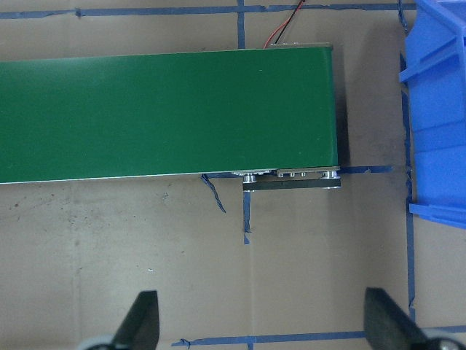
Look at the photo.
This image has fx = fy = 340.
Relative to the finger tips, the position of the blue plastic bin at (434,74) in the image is higher.
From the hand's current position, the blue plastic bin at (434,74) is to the right.
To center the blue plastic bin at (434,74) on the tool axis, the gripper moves 23.8cm to the right and 15.3cm up.
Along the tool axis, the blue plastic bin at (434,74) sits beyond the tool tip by 28.2cm.
